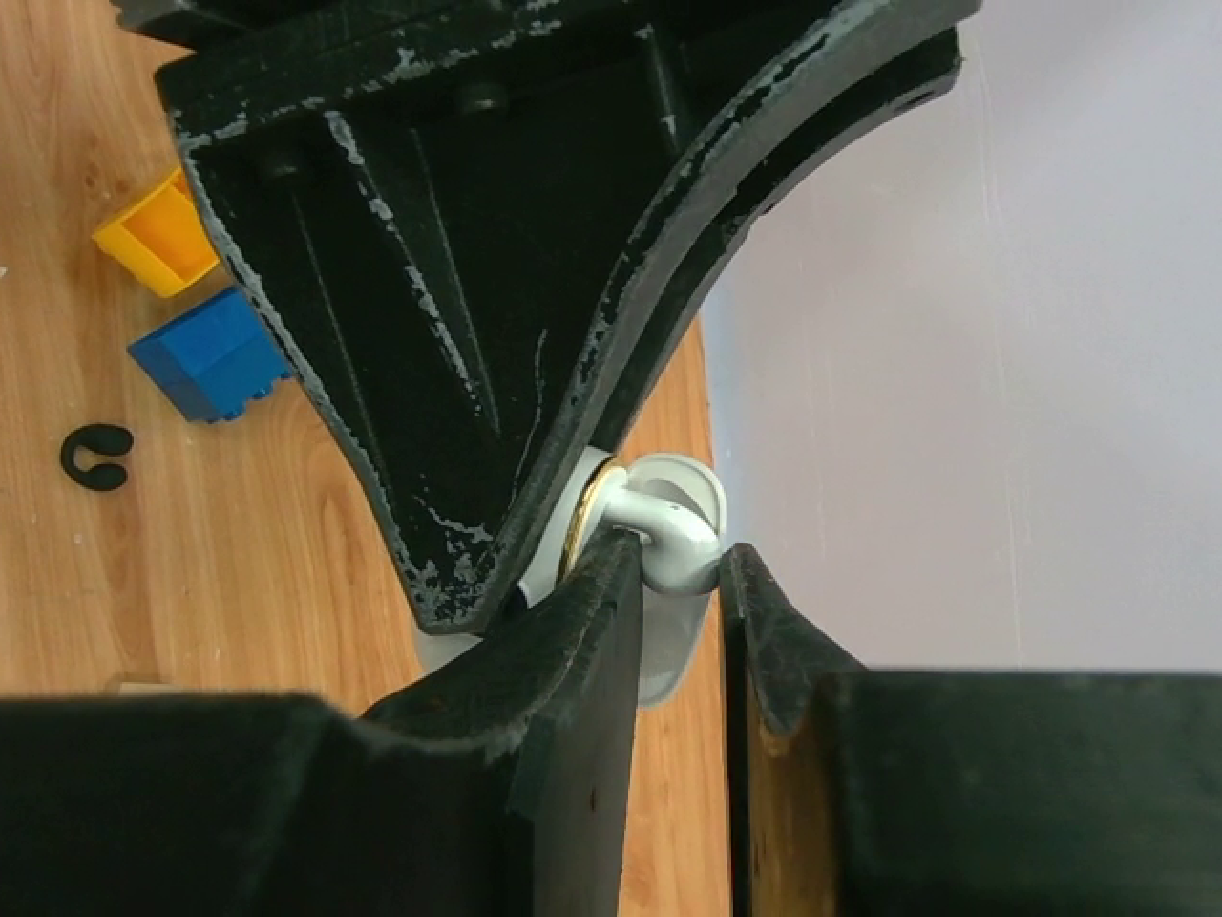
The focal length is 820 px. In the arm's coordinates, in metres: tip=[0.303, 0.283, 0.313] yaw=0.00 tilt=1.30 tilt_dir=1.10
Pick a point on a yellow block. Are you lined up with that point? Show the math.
Yellow block: at (155, 239)
Where the gripper would land if lowered straight down: (31, 568)
Offset right in the image: about 0.011 m
Offset up in the image: about 0.124 m
Image right, in the arm's axes = (cos(yaw), sin(yaw)) = (cos(0.00), sin(0.00)) = (1.000, 0.000)
Image up, in the arm's axes = (-sin(yaw), cos(yaw)) = (0.000, 1.000)
Move = offset right * image right + offset up * image up = 0.011 * (1.000, 0.000) + 0.124 * (0.000, 1.000) = (0.011, 0.124) m
Target = tip + move = (0.303, 0.283) + (0.011, 0.124) = (0.314, 0.407) m
Length of the move = sqrt(0.011^2 + 0.124^2) = 0.124 m
Lined up (within 0.02 m)? 0.124 >= 0.02, so no
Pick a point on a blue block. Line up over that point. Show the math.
Blue block: at (210, 358)
Where the gripper would land if lowered straight down: (31, 568)
Offset right in the image: about 0.041 m
Offset up in the image: about 0.086 m
Image right, in the arm's axes = (cos(yaw), sin(yaw)) = (cos(0.00), sin(0.00)) = (1.000, 0.000)
Image up, in the arm's axes = (-sin(yaw), cos(yaw)) = (0.000, 1.000)
Move = offset right * image right + offset up * image up = 0.041 * (1.000, 0.000) + 0.086 * (0.000, 1.000) = (0.041, 0.086) m
Target = tip + move = (0.303, 0.283) + (0.041, 0.086) = (0.344, 0.369) m
Length of the move = sqrt(0.041^2 + 0.086^2) = 0.095 m
Lined up to begin with (within 0.02 m)? 0.095 >= 0.02, so no
